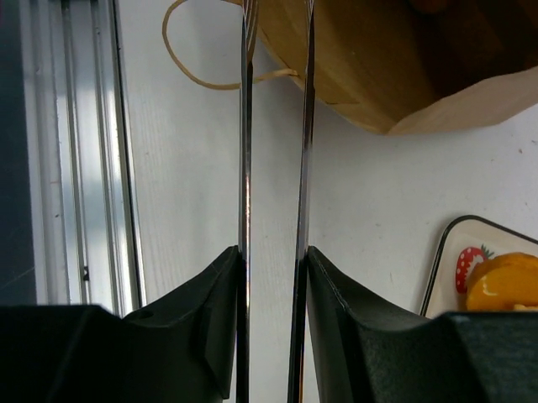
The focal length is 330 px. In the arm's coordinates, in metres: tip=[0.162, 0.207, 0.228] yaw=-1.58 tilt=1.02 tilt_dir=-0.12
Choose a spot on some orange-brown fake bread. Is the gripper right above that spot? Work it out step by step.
Orange-brown fake bread: at (503, 283)
Where the gripper would land: (241, 250)
Offset right in the image ≈ 0.255 m
Offset up in the image ≈ -0.035 m
Image right, in the arm's axes = (cos(yaw), sin(yaw)) = (cos(-1.58), sin(-1.58)) = (-0.009, -1.000)
Image up, in the arm's axes = (-sin(yaw), cos(yaw)) = (1.000, -0.009)
Move = offset right × image right + offset up × image up = 0.255 × (-0.009, -1.000) + (-0.035) × (1.000, -0.009) = (-0.037, -0.255) m
New position = tip + move = (0.162, 0.207) + (-0.037, -0.255) = (0.125, -0.048) m
Distance to move = √((-0.037)² + (-0.255)²) = 0.258 m
Lined up (within 0.02 m)? 0.258 ≥ 0.02, so no
